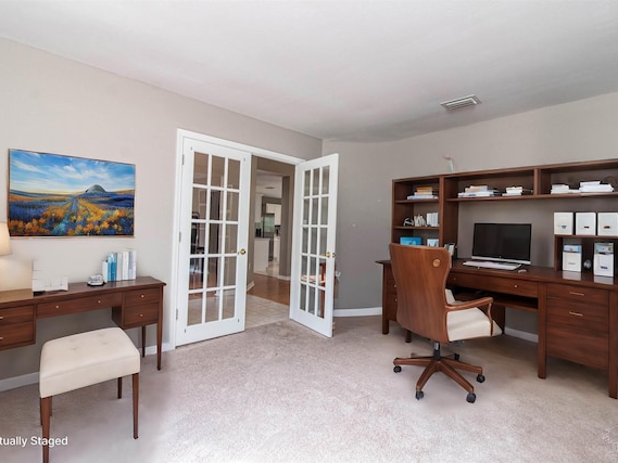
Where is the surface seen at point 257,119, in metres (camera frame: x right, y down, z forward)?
(-0.60, -1.32, 3.71)

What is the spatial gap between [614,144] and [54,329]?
5.02m

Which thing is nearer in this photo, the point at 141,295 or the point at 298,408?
the point at 298,408

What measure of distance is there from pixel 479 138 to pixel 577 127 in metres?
0.90

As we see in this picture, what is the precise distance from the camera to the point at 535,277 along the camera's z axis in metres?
2.55

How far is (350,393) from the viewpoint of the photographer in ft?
7.60

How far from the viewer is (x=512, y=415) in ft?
6.70

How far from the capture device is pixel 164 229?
10.0 feet

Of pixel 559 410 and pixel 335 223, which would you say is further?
pixel 335 223

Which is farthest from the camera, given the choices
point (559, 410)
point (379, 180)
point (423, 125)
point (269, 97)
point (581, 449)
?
point (379, 180)

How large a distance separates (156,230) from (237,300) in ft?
3.86

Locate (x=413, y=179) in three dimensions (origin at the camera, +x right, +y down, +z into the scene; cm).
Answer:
(128, -64, 381)

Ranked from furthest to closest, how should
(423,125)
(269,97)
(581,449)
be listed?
(423,125) → (269,97) → (581,449)

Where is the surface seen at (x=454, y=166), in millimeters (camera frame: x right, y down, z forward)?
(1838, -822, 3903)

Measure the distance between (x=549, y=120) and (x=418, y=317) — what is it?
254 centimetres

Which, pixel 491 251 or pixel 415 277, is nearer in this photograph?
pixel 415 277

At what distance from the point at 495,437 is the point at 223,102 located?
3552 mm

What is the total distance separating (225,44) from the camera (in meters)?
2.23

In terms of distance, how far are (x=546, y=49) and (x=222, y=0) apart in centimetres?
216

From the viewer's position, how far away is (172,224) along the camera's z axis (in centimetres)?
309

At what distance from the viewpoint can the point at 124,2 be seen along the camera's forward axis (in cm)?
184

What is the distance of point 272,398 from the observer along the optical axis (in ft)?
7.34

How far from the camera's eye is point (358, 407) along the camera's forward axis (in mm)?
2135
